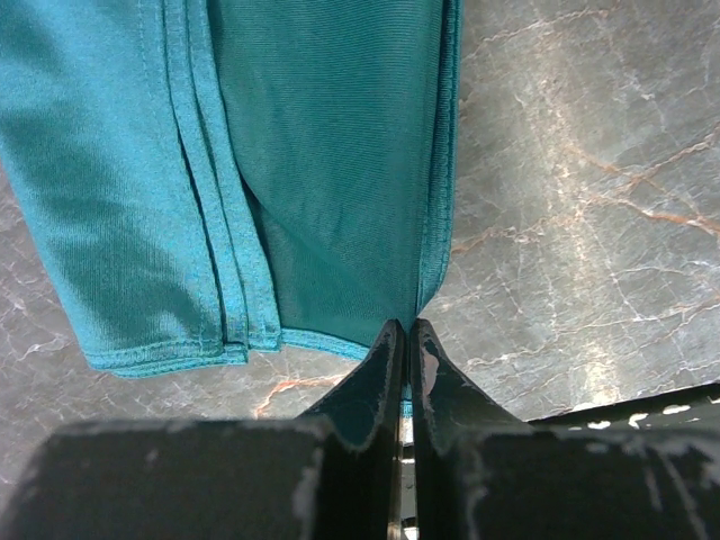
<question>The point at <69, 179> vs the point at <437, 375>, which is nearer the lens?</question>
<answer>The point at <437, 375>.</answer>
